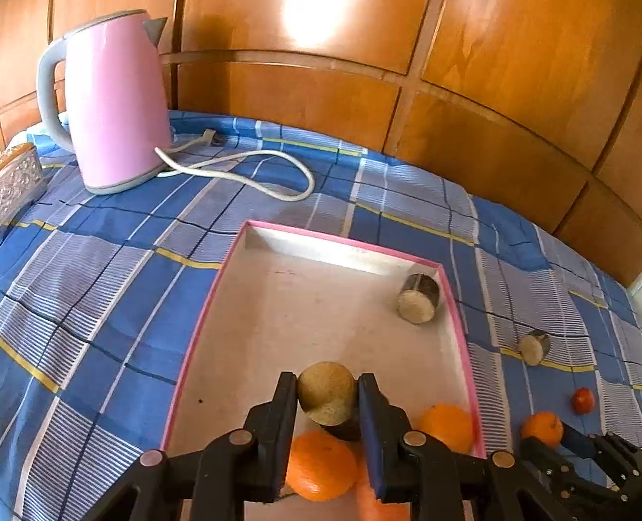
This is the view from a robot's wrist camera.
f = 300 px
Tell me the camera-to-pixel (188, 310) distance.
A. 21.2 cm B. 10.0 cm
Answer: A
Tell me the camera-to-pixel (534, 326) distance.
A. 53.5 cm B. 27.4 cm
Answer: B
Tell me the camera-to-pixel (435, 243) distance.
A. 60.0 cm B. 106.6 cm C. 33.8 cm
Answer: C
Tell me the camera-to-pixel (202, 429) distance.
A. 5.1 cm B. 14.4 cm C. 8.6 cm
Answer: B
